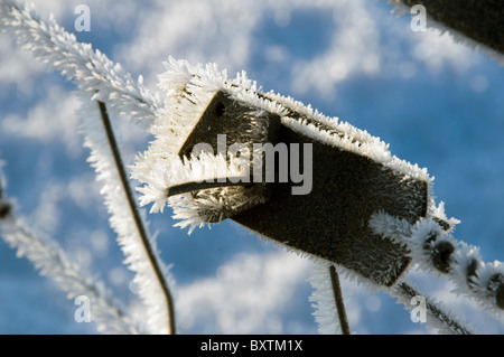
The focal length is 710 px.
Query: whats closer to the camera the surface at (371, 275) or the frost-covered wire at (129, 223)
Result: The frost-covered wire at (129, 223)
Query: depth from camera for the surface at (221, 176)
Use centimetres. No need to be exact.
Result: 18 cm
Query: In three-dimensional space, how far apart are the surface at (96, 101) and the frost-covered wire at (129, 223)? Use centimetres. No need to be exact.
Result: 3 cm
Query: Estimate the camera's range to the surface at (336, 209). Use centimetres. No need to be exact.
Result: 19 cm
Query: What depth does the camera see the surface at (96, 101) at? Use centimetres. No need to be exact.
Result: 18 cm
Query: how far apart the surface at (371, 275) and the surface at (221, 176)
Use centimetres. No need to be exact.
Result: 5 cm
